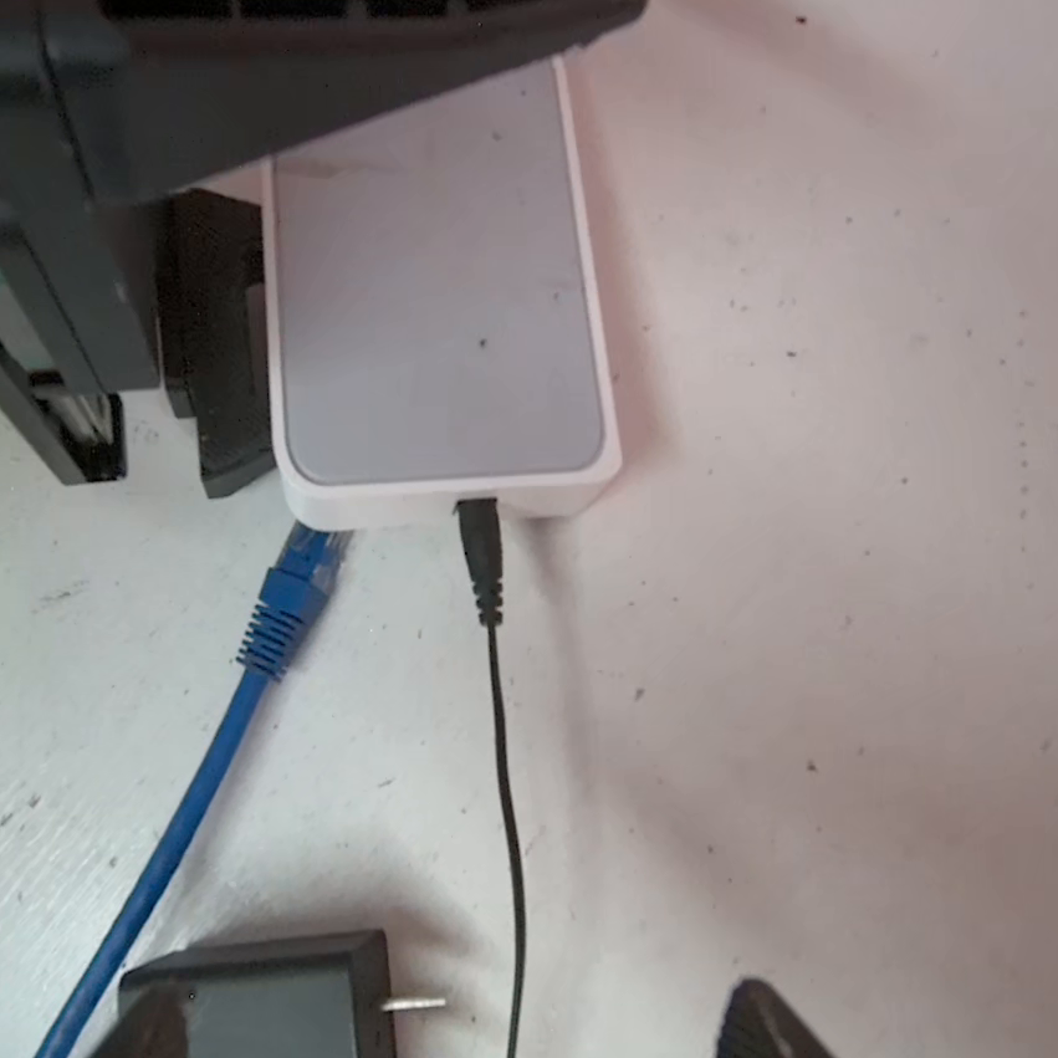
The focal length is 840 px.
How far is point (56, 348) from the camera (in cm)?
12.7
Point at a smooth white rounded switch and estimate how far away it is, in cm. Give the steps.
Location: (439, 302)
Edges: (267, 329), (596, 282)
Size in pixels = √((596 - 267)² + (329 - 282)²) = 332 px
Real size ≈ 6.8 cm
Depth = focal length · real size / size in pixels = 840 · 6.8 / 332 = 17.2 cm
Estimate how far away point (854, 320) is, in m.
0.186
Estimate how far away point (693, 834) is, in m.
0.171
